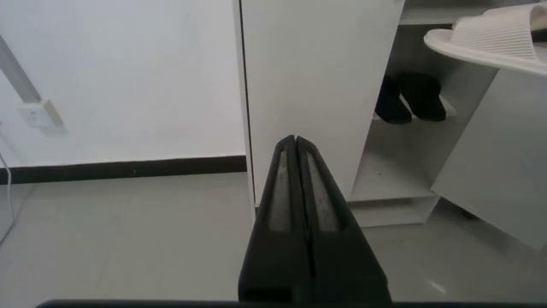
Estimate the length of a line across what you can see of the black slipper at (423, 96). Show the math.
Physical size ≈ 8.0 cm
Endpoints: (406, 100), (439, 93)
Size in pixels = √((439 - 406)² + (100 - 93)²) = 34 px
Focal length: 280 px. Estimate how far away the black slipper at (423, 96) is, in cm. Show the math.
Depth = focal length · physical size / size in pixels = 280 · 8.0 / 34 = 65.9 cm
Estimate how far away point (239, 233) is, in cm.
76.7
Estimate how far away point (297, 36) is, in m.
0.41
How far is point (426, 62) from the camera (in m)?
0.73
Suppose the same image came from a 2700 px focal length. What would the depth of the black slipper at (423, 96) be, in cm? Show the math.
Depth = focal length · physical size / size in pixels = 2700 · 8.0 / 34 = 635.3 cm
